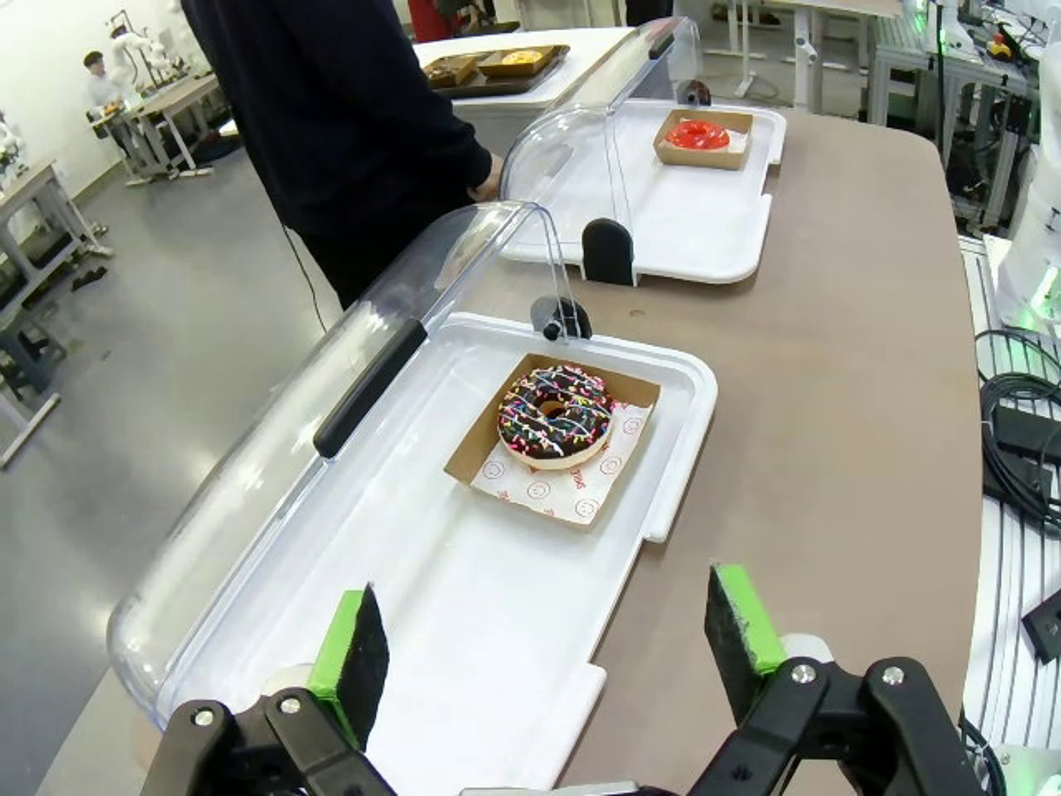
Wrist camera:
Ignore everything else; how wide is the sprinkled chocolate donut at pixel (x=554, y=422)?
89 millimeters
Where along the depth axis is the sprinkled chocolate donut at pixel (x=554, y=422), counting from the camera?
470 millimeters
